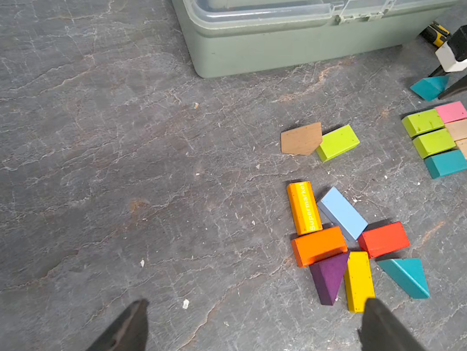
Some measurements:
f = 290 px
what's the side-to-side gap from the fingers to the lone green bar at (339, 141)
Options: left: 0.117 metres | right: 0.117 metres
right: 0.117 metres

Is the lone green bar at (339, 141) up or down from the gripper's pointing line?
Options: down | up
down

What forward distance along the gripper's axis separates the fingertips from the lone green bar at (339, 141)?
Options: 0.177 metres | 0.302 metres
0.302 metres

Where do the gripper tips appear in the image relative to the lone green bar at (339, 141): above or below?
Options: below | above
below

